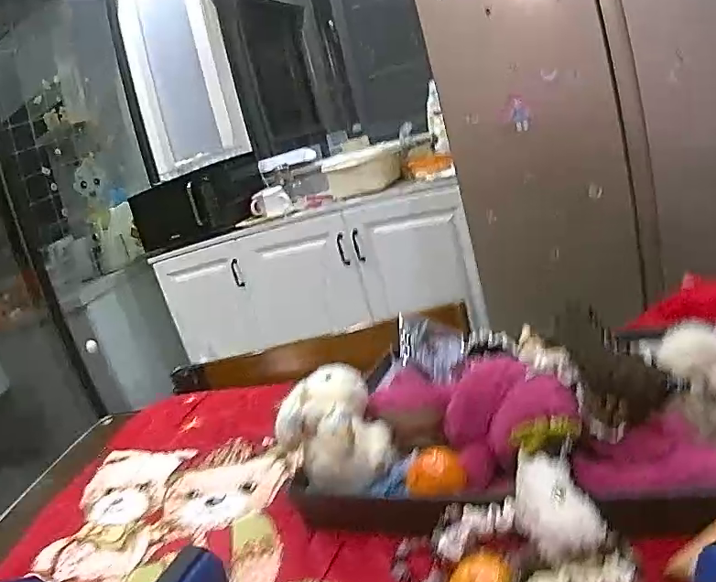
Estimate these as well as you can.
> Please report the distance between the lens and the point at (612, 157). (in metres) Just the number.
1.12
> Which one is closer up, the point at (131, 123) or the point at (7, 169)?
point at (7, 169)
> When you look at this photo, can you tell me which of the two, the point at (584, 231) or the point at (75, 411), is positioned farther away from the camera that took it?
point at (75, 411)
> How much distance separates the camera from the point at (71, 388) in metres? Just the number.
1.94
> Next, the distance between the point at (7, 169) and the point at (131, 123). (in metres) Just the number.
0.76
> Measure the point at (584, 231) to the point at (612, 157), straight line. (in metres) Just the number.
0.18
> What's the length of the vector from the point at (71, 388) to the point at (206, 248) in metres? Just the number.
0.74
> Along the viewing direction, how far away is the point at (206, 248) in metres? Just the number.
2.09
